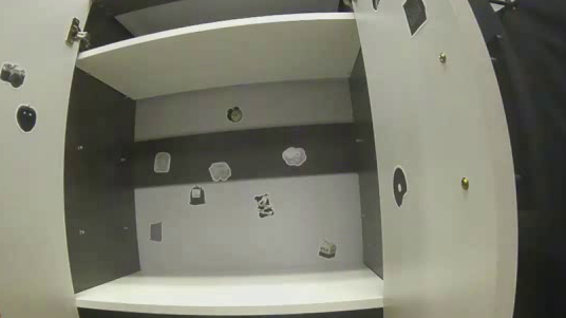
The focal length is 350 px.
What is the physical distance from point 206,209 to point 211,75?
318mm

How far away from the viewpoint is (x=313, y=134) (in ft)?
2.348

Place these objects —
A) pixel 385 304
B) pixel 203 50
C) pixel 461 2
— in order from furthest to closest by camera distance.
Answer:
pixel 203 50
pixel 385 304
pixel 461 2

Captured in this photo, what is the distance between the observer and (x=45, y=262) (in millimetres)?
365

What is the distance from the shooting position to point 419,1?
24.5 centimetres

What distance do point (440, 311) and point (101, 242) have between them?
0.558 meters

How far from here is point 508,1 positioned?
950 mm

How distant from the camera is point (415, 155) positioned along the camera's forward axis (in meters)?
0.302

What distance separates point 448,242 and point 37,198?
0.492 metres

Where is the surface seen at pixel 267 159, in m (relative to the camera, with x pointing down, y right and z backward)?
(0.000, -0.032, -0.711)

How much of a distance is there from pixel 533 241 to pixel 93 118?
48.75 inches

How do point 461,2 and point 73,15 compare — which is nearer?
point 461,2

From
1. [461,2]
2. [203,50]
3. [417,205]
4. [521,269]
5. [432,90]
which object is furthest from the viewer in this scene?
[521,269]

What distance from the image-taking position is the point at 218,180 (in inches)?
27.83

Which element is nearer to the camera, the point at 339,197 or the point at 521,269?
the point at 339,197

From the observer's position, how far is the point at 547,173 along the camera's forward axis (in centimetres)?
83.7

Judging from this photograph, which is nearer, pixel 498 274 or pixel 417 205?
pixel 498 274

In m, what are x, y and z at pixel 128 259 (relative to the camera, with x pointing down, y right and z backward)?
(0.230, -0.330, -0.625)

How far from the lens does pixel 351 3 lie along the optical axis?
0.485 meters

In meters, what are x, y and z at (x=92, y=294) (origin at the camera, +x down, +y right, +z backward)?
(0.235, -0.313, -0.438)

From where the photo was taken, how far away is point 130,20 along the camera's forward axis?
61.9 cm

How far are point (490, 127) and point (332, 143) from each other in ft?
1.762

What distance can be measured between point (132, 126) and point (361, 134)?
0.495 metres
